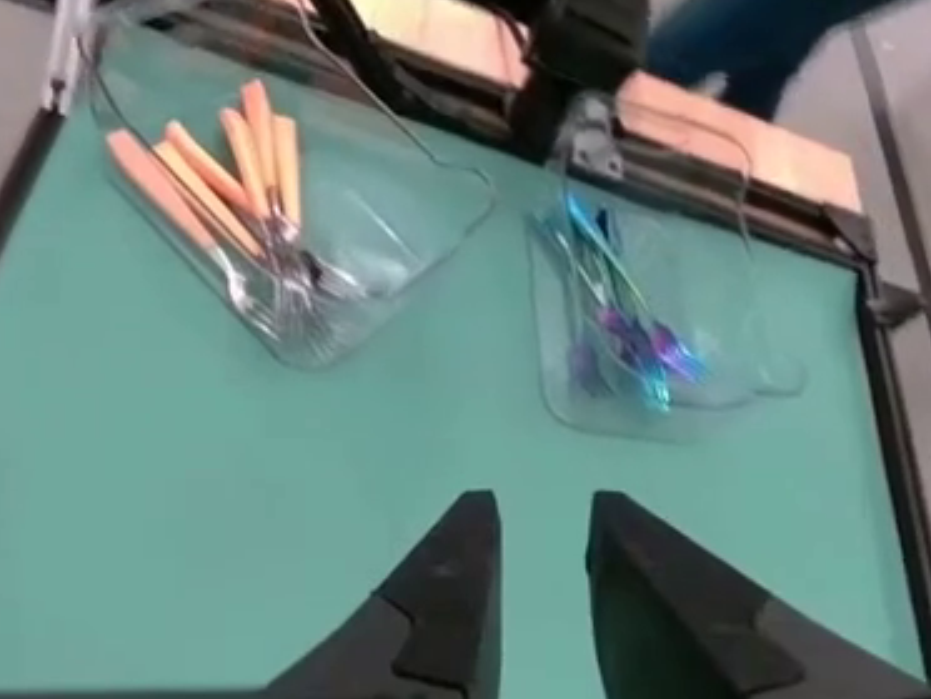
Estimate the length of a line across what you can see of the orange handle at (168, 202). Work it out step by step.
Real size ≈ 11.4 cm
Opposite edges: (111, 133), (207, 249)
Size in pixels = √((207 - 111)² + (249 - 133)²) = 151 px
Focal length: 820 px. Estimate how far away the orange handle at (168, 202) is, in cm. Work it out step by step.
Depth = focal length · real size / size in pixels = 820 · 11.4 / 151 = 61.9 cm
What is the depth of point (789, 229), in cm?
81.1
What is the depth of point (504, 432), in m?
0.601
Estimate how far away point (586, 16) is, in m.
0.608
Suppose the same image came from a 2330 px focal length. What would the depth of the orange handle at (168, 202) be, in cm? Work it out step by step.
Depth = focal length · real size / size in pixels = 2330 · 11.4 / 151 = 175.9 cm
